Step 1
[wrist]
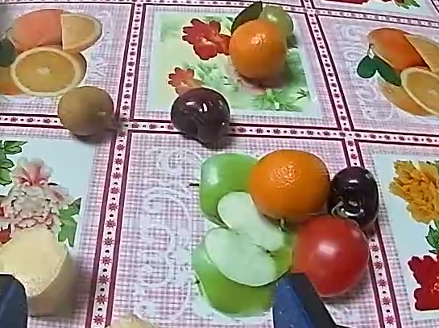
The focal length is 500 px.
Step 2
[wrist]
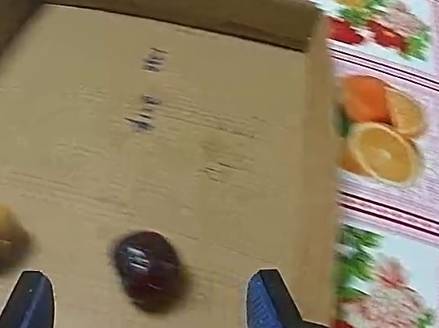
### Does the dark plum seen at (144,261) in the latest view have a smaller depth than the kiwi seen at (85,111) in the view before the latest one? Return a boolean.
true

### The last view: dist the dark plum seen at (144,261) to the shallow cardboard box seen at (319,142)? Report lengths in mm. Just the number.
111

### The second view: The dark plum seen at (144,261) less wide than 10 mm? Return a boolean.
false

